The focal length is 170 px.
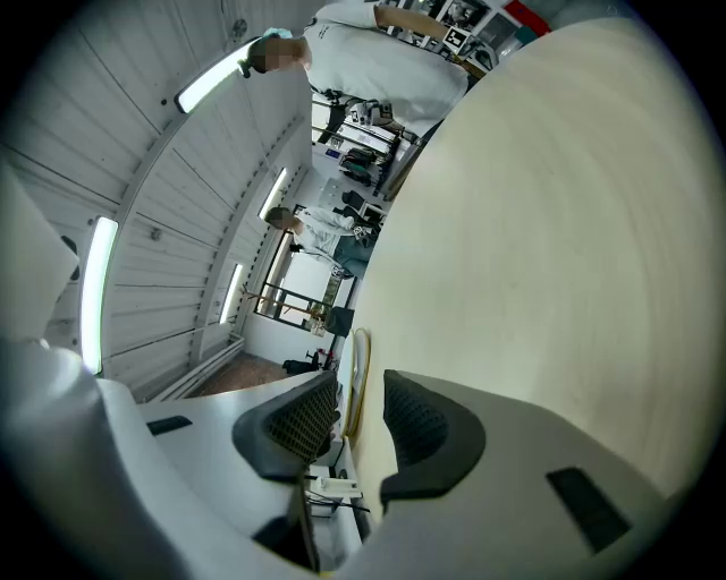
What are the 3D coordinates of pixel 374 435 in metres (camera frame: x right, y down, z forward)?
(0.029, 0.265, 0.252)

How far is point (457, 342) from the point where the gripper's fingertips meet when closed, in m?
0.141

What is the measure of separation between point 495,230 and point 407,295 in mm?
197

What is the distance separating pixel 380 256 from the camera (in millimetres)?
633

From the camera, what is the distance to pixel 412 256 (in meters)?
0.373

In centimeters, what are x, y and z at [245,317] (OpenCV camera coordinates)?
(-313.4, 82.9, 423.5)

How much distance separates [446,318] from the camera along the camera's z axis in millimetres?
211

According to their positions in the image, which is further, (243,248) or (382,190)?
(382,190)

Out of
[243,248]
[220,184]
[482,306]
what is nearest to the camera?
[482,306]

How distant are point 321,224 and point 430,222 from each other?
1.275 metres

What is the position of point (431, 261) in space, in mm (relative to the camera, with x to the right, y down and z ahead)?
(130, -48, 292)

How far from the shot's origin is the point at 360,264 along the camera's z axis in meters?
1.622

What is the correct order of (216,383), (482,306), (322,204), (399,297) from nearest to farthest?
1. (482,306)
2. (399,297)
3. (216,383)
4. (322,204)

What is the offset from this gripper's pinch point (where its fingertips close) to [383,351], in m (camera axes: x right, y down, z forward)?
(0.059, 0.081, 0.240)

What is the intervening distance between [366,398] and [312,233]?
1444mm

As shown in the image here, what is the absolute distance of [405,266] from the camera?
390mm

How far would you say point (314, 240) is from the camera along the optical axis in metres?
1.532

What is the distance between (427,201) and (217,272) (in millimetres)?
3419

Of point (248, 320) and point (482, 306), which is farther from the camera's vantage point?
point (248, 320)

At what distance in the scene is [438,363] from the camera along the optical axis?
19.4cm

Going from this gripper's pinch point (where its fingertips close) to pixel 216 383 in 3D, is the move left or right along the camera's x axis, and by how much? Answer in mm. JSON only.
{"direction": "left", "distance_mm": 2827}

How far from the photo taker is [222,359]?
124.43 inches

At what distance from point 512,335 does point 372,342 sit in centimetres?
33.1

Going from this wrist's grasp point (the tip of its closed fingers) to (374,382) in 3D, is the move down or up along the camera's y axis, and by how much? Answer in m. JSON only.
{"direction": "down", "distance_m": 0.144}

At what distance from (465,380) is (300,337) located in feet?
15.984

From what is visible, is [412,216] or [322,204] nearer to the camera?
[412,216]

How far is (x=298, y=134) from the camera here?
10.407ft
